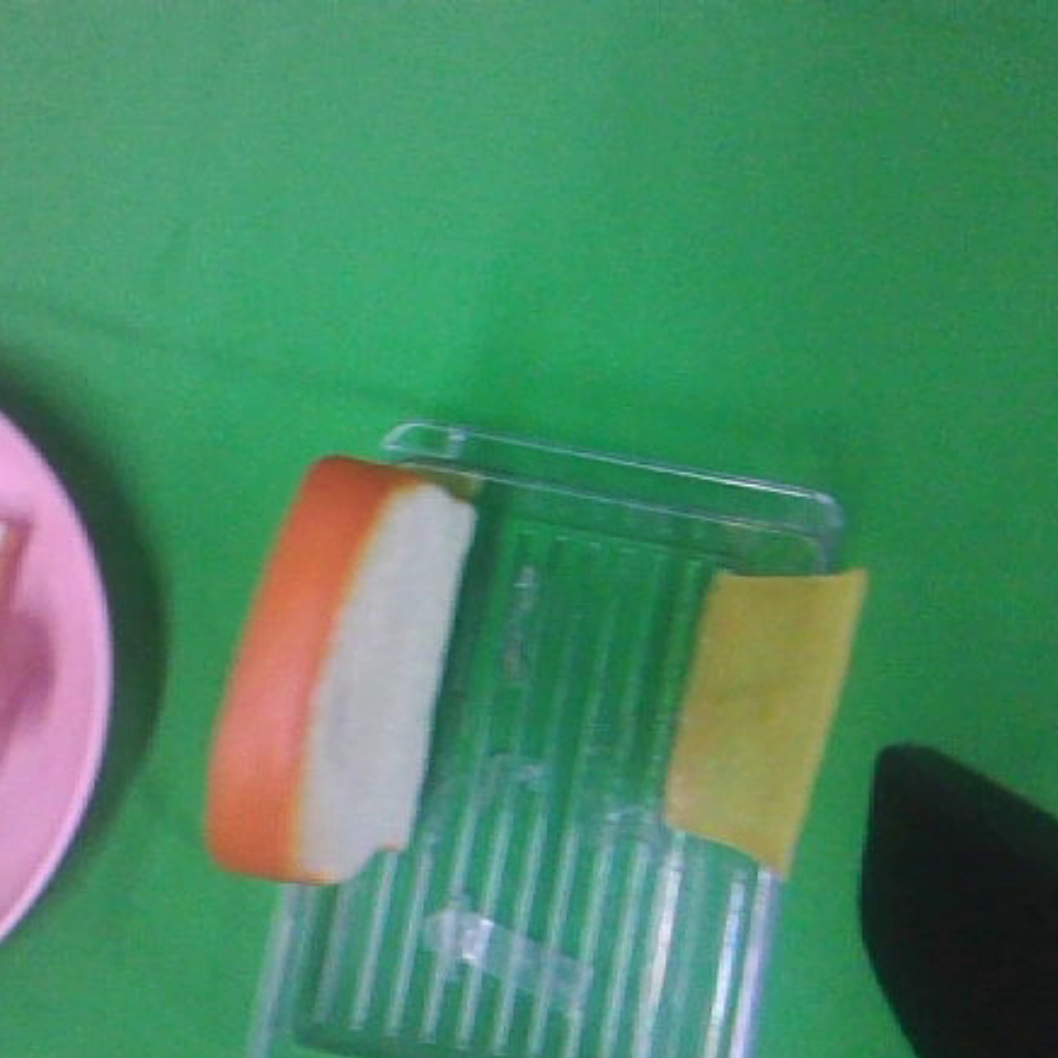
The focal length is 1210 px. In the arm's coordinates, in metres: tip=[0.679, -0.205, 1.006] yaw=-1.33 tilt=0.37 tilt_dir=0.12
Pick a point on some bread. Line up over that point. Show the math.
Bread: at (349, 667)
Where the gripper would land: (350, 681)
Gap right in the picture ≈ 0.000 m
Gap up in the picture ≈ 0.002 m
Picture right, in the arm's axes = (cos(yaw), sin(yaw)) = (cos(-1.33), sin(-1.33)) = (0.238, -0.971)
Picture up, in the arm's axes = (-sin(yaw), cos(yaw)) = (0.971, 0.238)
Move = gap right × picture right + gap up × picture up = 0.000 × (0.238, -0.971) + 0.002 × (0.971, 0.238) = (0.002, 0.000) m
Target = tip + move = (0.679, -0.205) + (0.002, 0.000) = (0.681, -0.205) m
Distance to move = √(0.002² + 0.000²) = 0.002 m
Lined up already (within 0.02 m)? 0.002 < 0.02, so yes
